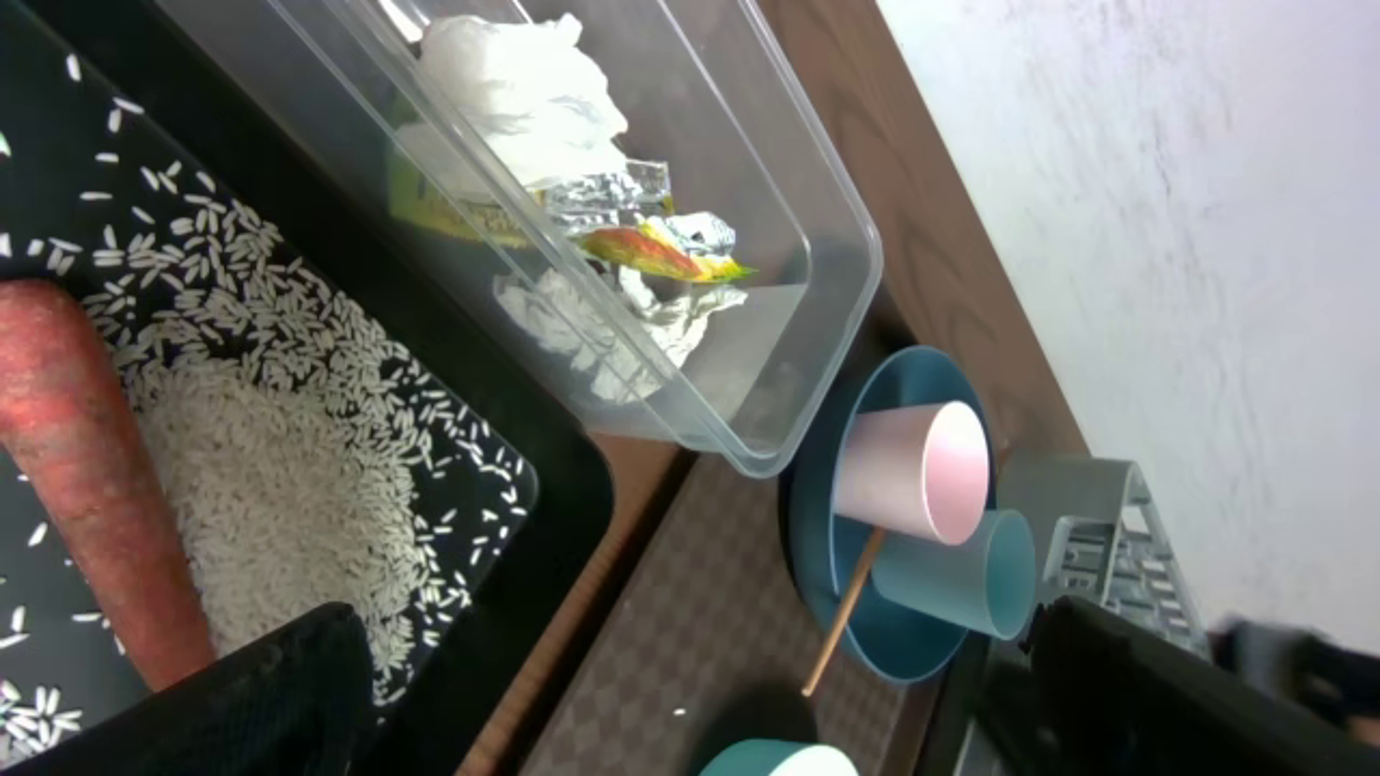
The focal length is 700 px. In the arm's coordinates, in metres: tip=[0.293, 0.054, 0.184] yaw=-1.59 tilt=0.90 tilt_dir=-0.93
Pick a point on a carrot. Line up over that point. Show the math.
Carrot: pixel (70, 432)
Spot straight below the gripper: (286, 508)
Offset right in the picture ≈ -0.055 m
Offset up in the picture ≈ 0.025 m
Picture right, in the arm's axes = (cos(yaw), sin(yaw)) = (cos(-1.59), sin(-1.59)) = (-0.019, -1.000)
Picture up, in the arm's axes = (-sin(yaw), cos(yaw)) = (1.000, -0.019)
Move = offset right × picture right + offset up × picture up = -0.055 × (-0.019, -1.000) + 0.025 × (1.000, -0.019) = (0.026, 0.055) m
Target = tip + move = (0.293, 0.054) + (0.026, 0.055) = (0.319, 0.109) m
Distance to move = √(0.026² + 0.055²) = 0.061 m
Lined up before the move (within 0.02 m)? 0.061 ≥ 0.02, so no
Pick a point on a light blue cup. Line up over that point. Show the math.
Light blue cup: pixel (964, 583)
Spot straight below the gripper: (286, 508)
Offset right in the picture ≈ 0.325 m
Offset up in the picture ≈ -0.061 m
Picture right, in the arm's axes = (cos(yaw), sin(yaw)) = (cos(-1.59), sin(-1.59)) = (-0.019, -1.000)
Picture up, in the arm's axes = (-sin(yaw), cos(yaw)) = (1.000, -0.019)
Move = offset right × picture right + offset up × picture up = 0.325 × (-0.019, -1.000) + (-0.061) × (1.000, -0.019) = (-0.067, -0.324) m
Target = tip + move = (0.293, 0.054) + (-0.067, -0.324) = (0.226, -0.270) m
Distance to move = √((-0.067)² + (-0.324)²) = 0.331 m
Lined up before the move (within 0.02 m)? 0.331 ≥ 0.02, so no
